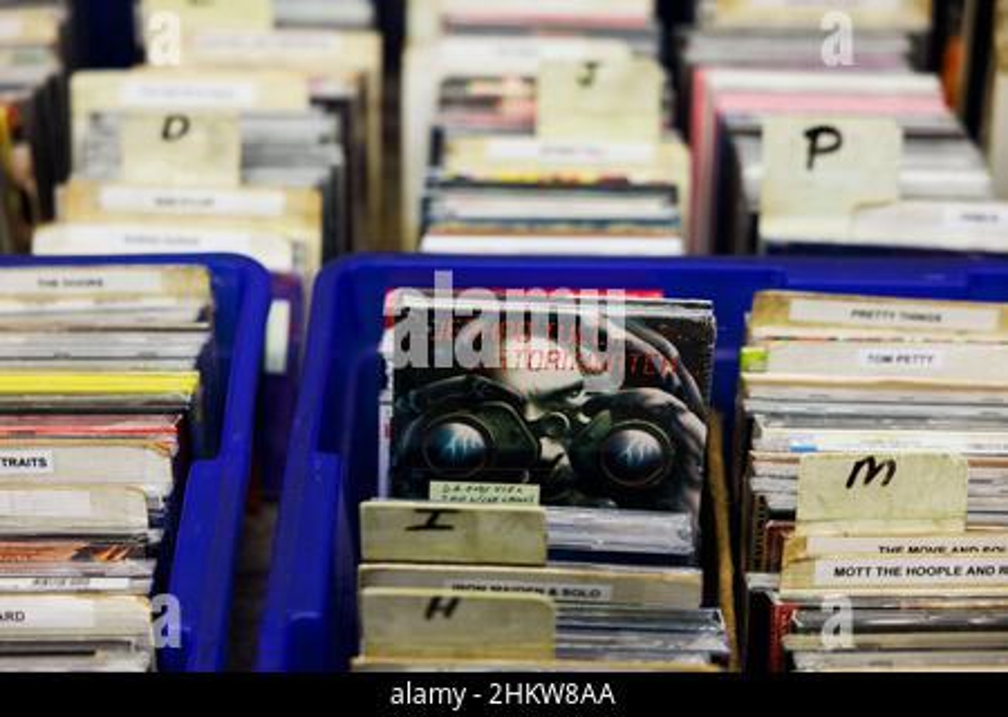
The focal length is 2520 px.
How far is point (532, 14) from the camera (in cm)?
134.7
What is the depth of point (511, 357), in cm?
98.2
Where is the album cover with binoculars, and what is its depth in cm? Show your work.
Position in the image: (547, 399)
Edges: (386, 390), (706, 406)
Size in the image = sqrt((706 - 386)**2 + (406 - 390)**2) = 320 px
True size ~ 12.6 cm
Depth = focal length * true size / size in the image = 2520 * 12.6 / 320 = 99.2 cm
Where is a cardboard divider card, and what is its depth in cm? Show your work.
Position in the image: (455, 624)
Edges: (361, 621), (554, 628)
Size in the image = sqrt((554 - 361)**2 + (628 - 621)**2) = 193 px
True size ~ 6.9 cm
Depth = focal length * true size / size in the image = 2520 * 6.9 / 193 = 90.1 cm
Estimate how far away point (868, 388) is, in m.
1.012
